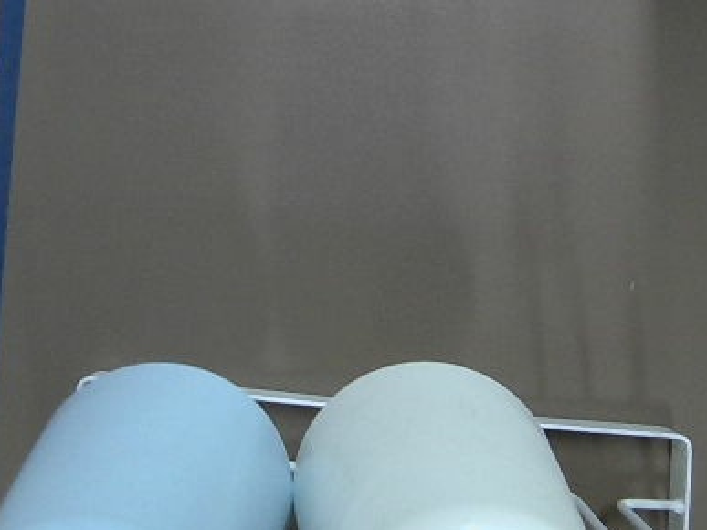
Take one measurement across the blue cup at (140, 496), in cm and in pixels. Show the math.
True size ≈ 7.2 cm
Opposite edges: (8, 496), (291, 496)
Apparent size = 291 - 8 = 283 px
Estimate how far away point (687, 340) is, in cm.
32.8
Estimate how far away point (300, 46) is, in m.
0.335
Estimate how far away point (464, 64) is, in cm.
33.5
